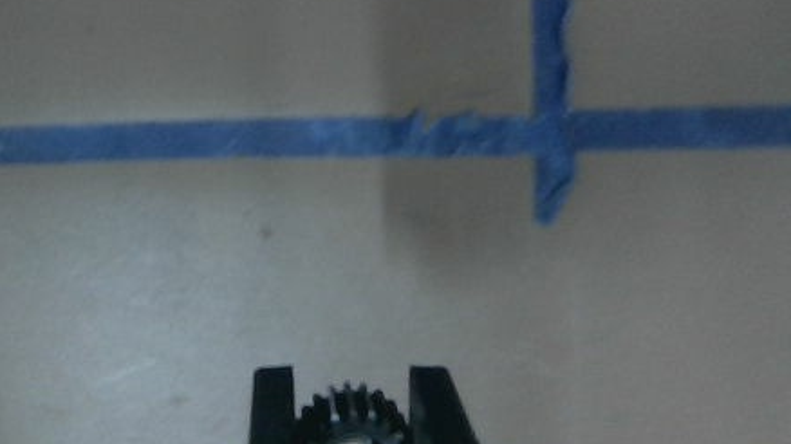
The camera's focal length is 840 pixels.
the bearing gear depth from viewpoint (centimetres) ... 15.4
